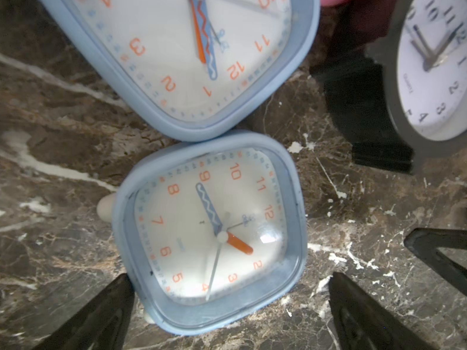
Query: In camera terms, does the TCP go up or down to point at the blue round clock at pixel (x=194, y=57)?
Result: It's up.
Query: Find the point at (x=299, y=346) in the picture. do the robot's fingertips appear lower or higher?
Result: In the picture, the robot's fingertips appear higher than the point at (x=299, y=346).
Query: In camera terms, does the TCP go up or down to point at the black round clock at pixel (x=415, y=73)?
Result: It's up.
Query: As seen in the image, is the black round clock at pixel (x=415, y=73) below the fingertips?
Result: No.
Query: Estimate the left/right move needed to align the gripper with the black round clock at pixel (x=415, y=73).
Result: About 0.111 m right, I think.
